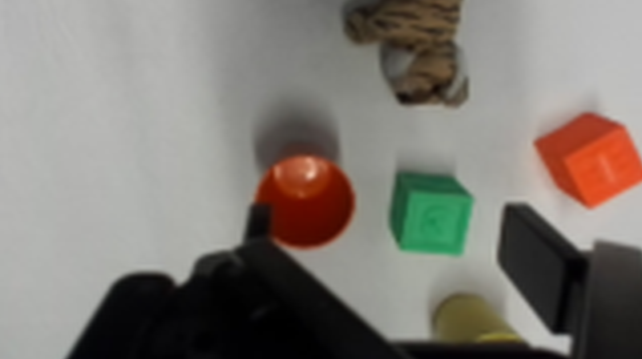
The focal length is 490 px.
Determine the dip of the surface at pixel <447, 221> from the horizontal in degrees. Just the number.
1
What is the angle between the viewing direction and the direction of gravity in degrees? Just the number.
19
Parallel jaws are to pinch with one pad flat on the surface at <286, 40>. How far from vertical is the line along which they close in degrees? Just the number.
0
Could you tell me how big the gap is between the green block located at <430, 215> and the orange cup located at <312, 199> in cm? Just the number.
5
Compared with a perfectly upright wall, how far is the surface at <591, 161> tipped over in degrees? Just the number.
86
